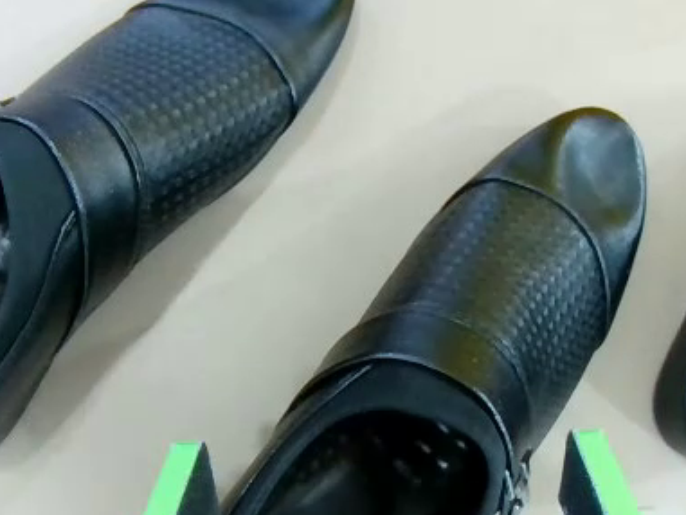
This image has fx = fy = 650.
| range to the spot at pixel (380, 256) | 265 millimeters |
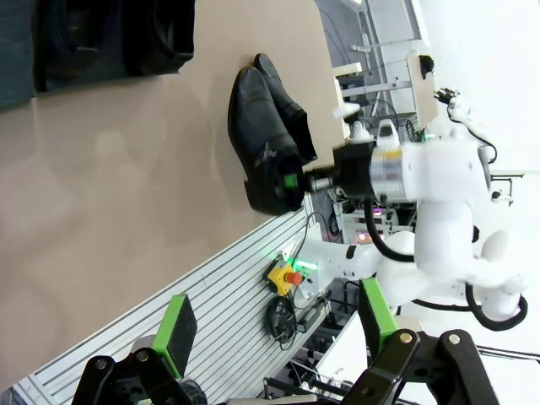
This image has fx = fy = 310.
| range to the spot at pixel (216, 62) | 565 millimeters |
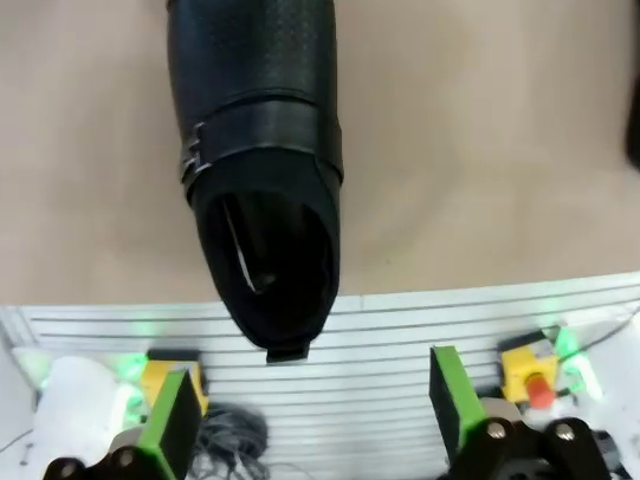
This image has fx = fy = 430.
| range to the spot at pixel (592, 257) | 323 millimeters |
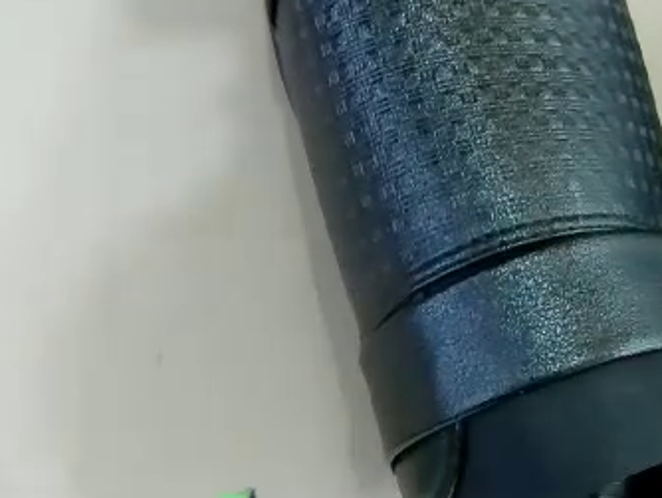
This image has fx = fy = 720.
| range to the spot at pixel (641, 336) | 111 millimeters |
